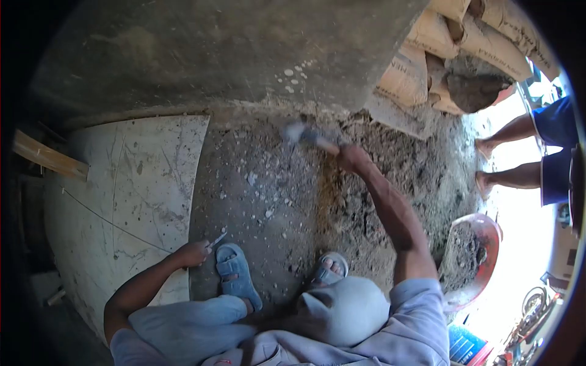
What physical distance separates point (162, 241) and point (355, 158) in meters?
0.717

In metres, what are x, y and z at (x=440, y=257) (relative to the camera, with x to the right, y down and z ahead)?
(0.620, 0.289, 0.605)

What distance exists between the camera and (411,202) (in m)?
0.592

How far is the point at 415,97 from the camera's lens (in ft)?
1.310

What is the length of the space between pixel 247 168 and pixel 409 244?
0.517m

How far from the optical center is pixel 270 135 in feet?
1.981

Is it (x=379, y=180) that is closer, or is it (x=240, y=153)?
(x=379, y=180)

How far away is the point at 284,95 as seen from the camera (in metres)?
0.384

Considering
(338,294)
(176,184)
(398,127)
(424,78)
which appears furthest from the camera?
(176,184)

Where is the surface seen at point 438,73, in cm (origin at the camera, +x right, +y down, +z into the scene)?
(44.6, -37.5, 38.0)

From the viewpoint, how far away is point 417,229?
0.977 feet

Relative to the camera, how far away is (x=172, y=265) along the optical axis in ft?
1.142

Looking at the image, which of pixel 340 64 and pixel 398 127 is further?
pixel 398 127

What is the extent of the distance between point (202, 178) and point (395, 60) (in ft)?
2.260

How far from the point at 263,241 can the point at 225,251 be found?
13.0 cm

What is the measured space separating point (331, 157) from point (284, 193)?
7.54 inches

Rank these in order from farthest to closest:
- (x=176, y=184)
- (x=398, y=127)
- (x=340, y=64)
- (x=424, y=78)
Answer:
(x=176, y=184)
(x=398, y=127)
(x=424, y=78)
(x=340, y=64)

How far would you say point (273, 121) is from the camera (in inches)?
23.63

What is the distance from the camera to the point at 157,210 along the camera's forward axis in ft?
1.815

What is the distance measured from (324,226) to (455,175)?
63.7 centimetres

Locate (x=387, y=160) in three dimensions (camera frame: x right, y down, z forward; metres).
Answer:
(0.303, -0.103, 0.584)

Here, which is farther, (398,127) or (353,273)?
(353,273)

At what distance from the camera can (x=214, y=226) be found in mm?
592
